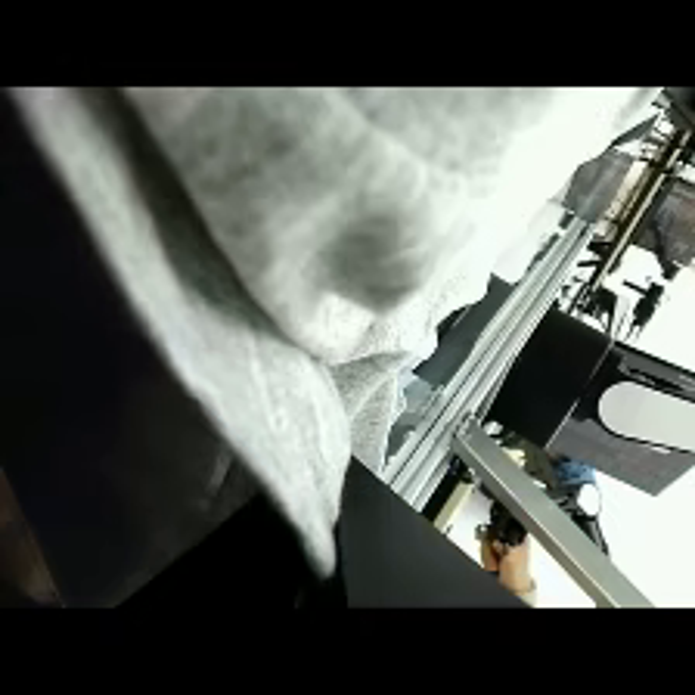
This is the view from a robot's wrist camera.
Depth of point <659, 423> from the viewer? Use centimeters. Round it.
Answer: I'd say 70 centimeters.
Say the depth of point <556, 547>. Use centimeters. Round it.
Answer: Close to 57 centimeters.
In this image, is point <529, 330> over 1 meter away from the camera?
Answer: no
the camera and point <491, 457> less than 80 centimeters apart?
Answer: yes
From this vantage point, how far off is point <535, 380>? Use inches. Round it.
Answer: 29 inches.
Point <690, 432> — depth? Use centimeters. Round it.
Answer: Approximately 70 centimeters.
